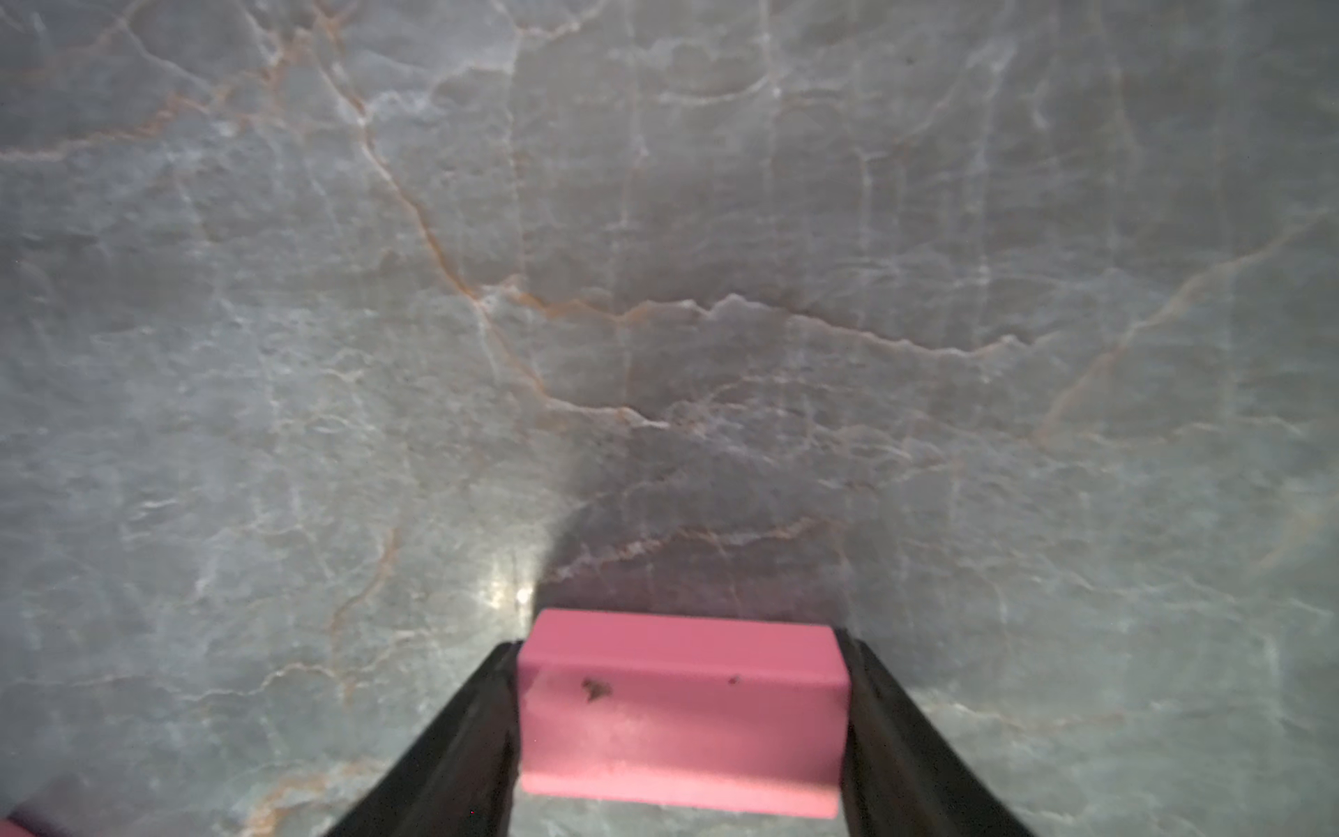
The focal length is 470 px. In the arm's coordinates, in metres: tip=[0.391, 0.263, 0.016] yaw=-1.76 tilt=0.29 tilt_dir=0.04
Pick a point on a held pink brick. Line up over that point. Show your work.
Held pink brick: pixel (681, 725)
Going straight down, the gripper lands at: (673, 677)
Gap right in the image ≈ 0.002 m
Gap up in the image ≈ -0.001 m
Image right, in the arm's axes = (cos(yaw), sin(yaw)) = (cos(-1.76), sin(-1.76)) = (-0.188, -0.982)
Image up, in the arm's axes = (-sin(yaw), cos(yaw)) = (0.982, -0.188)
Move = gap right · image right + gap up · image up = 0.002 · (-0.188, -0.982) + (-0.001) · (0.982, -0.188) = (-0.001, -0.002) m
Goal = tip + move = (0.391, 0.263) + (-0.001, -0.002) = (0.390, 0.261) m
Length of the move = √((-0.001)² + (-0.002)²) = 0.002 m
Lined up before moving (within 0.02 m)? 0.002 < 0.02, so yes
